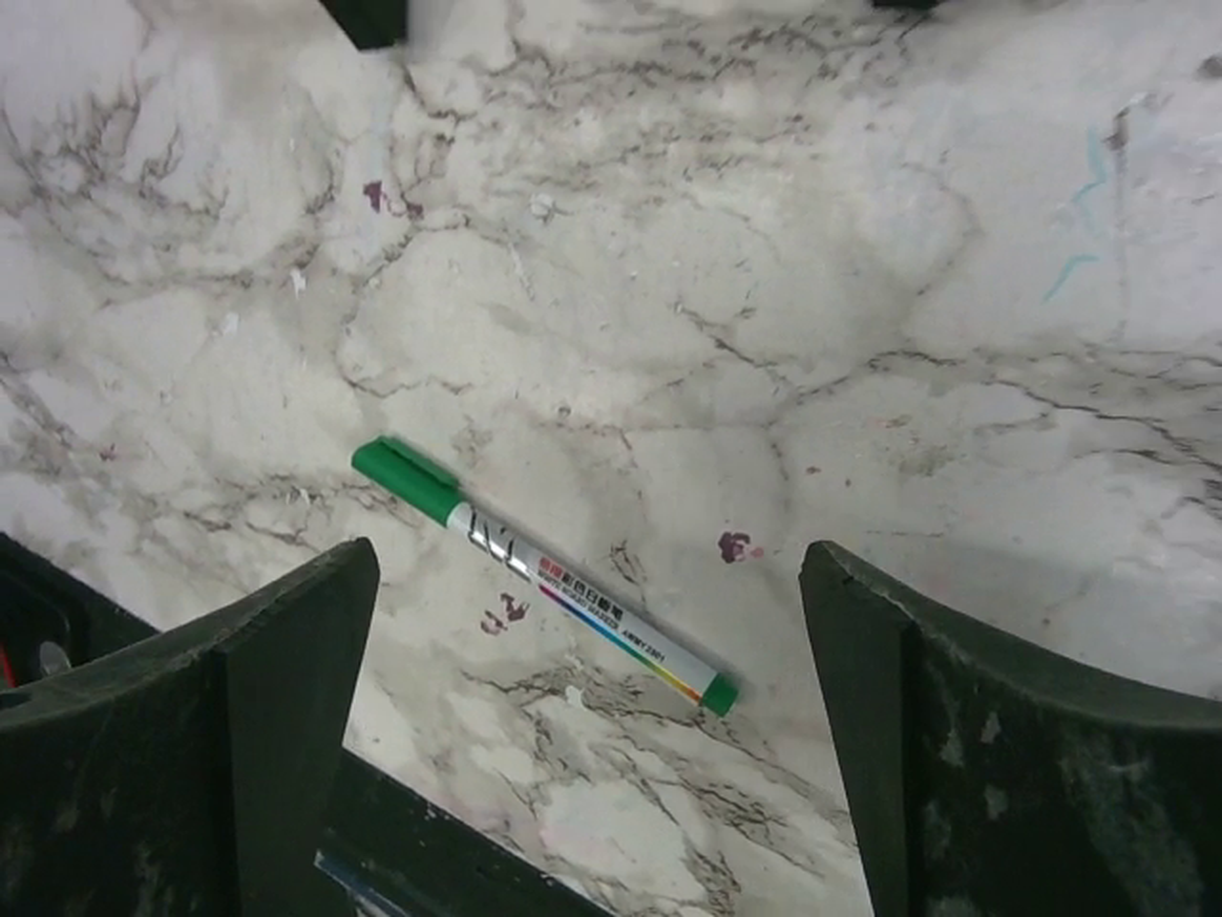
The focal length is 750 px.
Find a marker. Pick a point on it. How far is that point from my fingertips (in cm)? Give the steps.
Where the fingertips would meet: pixel (587, 562), depth: about 14.9 cm
Marker: pixel (384, 459), depth: about 24.3 cm
Forward = object depth - fingertip depth = 24.3 - 14.9 = 9.4 cm
Right of the fingertips: about -7.0 cm
Down from the fingertips: about -2.1 cm
Distance = sqrt(forward^2 + right^2 + down^2) = sqrt(9.4^2 + (-7.0)^2 + (-2.1)^2) = 11.9 cm
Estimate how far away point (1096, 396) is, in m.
0.153
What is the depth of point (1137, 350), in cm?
14.8
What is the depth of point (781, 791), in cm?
20.6
